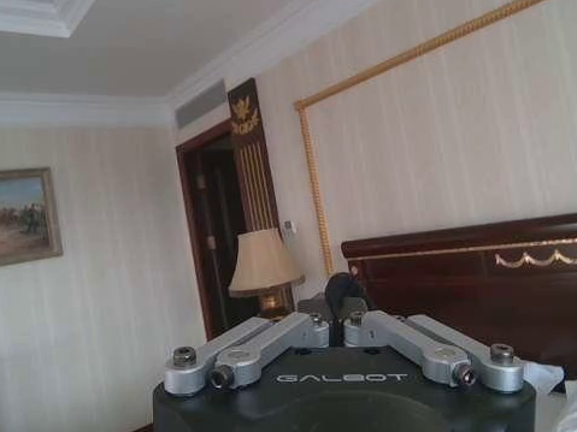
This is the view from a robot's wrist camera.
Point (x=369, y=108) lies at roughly 2271 millimetres from the camera.
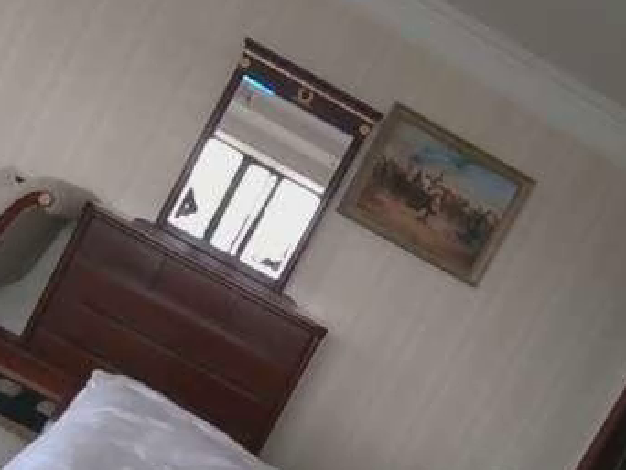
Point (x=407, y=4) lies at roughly 3641 millimetres from the camera.
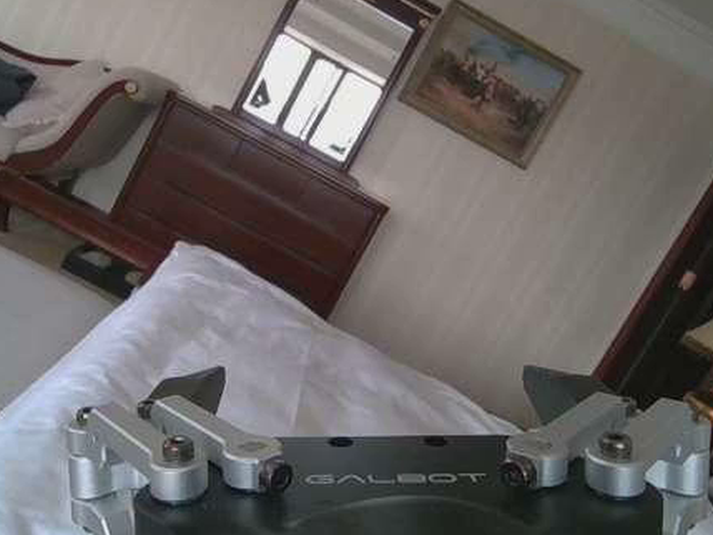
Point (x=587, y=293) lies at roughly 3741 millimetres from the camera.
